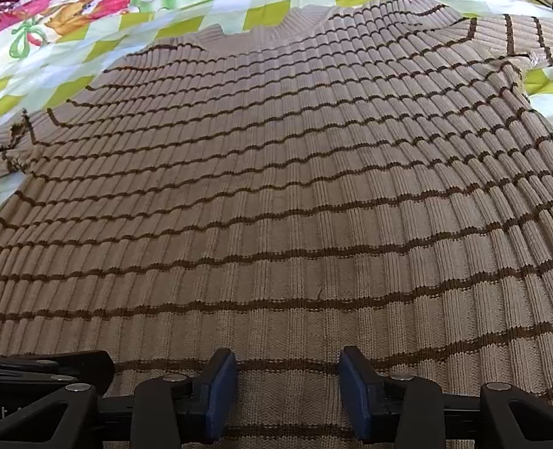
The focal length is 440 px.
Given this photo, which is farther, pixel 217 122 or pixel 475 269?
pixel 217 122

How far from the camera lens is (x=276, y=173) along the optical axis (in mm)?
252

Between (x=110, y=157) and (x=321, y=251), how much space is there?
20.0 cm

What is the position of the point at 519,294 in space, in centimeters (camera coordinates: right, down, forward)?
(9.6, 2.6, 15.4)

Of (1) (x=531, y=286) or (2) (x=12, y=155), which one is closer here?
(1) (x=531, y=286)

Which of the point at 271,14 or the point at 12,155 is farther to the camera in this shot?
the point at 271,14

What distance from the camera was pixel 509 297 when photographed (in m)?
0.154

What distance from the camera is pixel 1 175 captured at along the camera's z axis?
335 mm

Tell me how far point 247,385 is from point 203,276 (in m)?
0.058

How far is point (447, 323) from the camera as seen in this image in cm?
15.7

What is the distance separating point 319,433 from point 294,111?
21.8cm

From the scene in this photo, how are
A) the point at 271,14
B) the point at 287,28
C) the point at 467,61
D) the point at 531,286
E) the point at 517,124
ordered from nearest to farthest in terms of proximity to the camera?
1. the point at 531,286
2. the point at 517,124
3. the point at 467,61
4. the point at 287,28
5. the point at 271,14

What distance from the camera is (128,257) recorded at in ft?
0.725

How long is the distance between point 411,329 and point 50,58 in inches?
25.35

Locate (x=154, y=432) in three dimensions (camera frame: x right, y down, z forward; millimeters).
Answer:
(-22, 36, 69)

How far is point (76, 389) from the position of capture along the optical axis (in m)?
0.082

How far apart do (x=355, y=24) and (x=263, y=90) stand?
0.444 ft

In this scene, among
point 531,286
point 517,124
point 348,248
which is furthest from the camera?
point 517,124

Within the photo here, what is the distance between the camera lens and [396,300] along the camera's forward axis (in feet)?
0.561

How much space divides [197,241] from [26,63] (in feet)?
1.941

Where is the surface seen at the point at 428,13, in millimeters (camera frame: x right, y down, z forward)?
(140, -200, 363)

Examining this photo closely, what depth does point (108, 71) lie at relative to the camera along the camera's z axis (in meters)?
0.432

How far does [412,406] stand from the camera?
0.255ft
